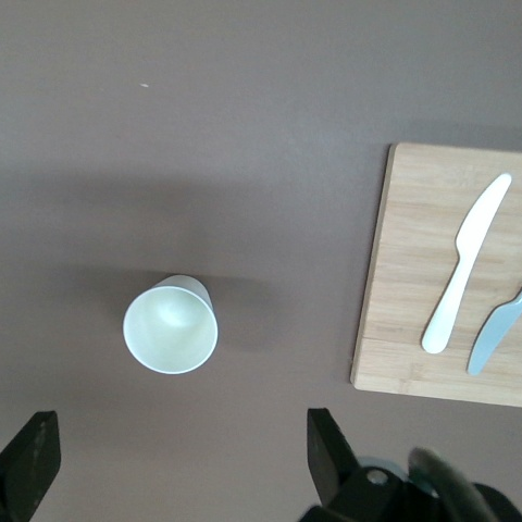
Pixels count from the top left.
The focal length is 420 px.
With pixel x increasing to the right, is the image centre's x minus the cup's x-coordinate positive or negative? positive
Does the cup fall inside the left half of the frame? yes
